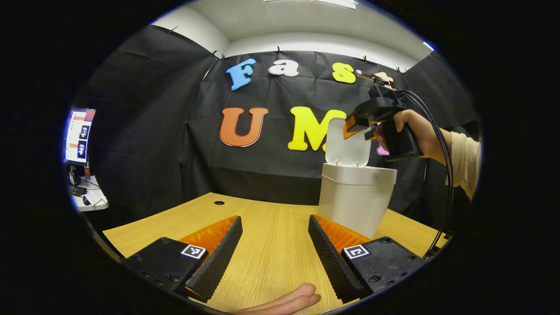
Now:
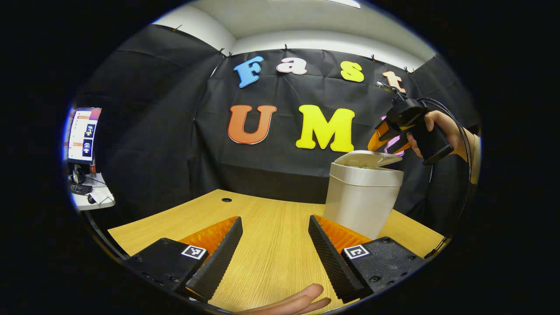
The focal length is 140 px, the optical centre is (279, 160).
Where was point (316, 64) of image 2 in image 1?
[308, 66]
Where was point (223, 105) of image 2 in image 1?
[215, 107]
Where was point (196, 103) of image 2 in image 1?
[189, 106]
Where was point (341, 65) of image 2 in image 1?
[333, 66]
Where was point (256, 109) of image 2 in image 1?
[248, 111]
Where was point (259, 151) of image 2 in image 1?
[251, 154]
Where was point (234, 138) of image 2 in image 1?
[226, 141]
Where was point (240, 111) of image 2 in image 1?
[232, 114]
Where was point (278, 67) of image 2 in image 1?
[270, 69]
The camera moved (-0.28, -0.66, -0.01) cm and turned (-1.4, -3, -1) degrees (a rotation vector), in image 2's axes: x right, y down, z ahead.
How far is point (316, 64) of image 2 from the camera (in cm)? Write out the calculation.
Same point in image 1: (308, 66)
Lens distortion: too large to triangulate
Estimated depth ~ 81.2 cm
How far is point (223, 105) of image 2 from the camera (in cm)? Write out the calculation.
Same point in image 1: (215, 107)
Lens distortion: too large to triangulate
Estimated depth ~ 81.4 cm
